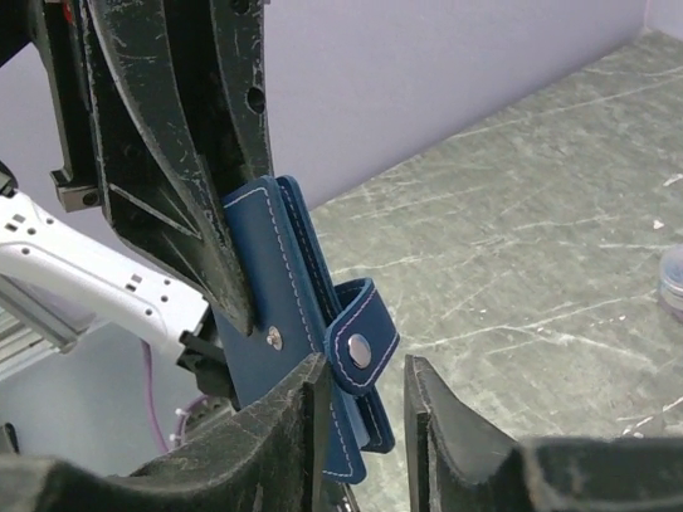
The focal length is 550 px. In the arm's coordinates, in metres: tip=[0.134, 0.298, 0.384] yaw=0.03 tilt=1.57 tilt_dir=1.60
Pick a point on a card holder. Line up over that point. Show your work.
Card holder: pixel (325, 317)
Spot straight below the gripper: below the picture
Gap right in the picture ~ -0.021 m
Gap up in the picture ~ 0.033 m
Picture right, in the arm's axes = (cos(yaw), sin(yaw)) = (cos(0.03), sin(0.03)) = (1.000, 0.030)
Picture up, in the arm's axes = (-sin(yaw), cos(yaw)) = (-0.030, 1.000)
Move = gap right * picture right + gap up * picture up = -0.021 * (1.000, 0.030) + 0.033 * (-0.030, 1.000) = (-0.022, 0.032) m
Goal = tip + move = (0.134, 0.298) + (-0.022, 0.032) = (0.112, 0.330) m
Length of the move = sqrt((-0.022)**2 + 0.032**2) = 0.039 m
Lined up already (within 0.02 m)? 0.039 >= 0.02, so no
